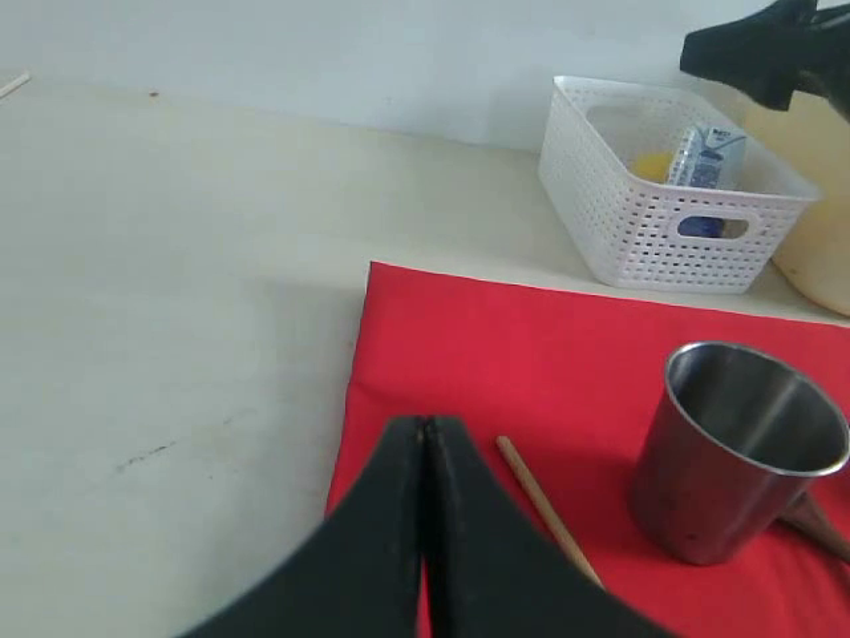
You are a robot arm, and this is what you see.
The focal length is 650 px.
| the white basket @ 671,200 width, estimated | 22 centimeters |
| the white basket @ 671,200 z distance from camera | 44 centimeters |
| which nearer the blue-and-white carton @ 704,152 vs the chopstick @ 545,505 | the chopstick |
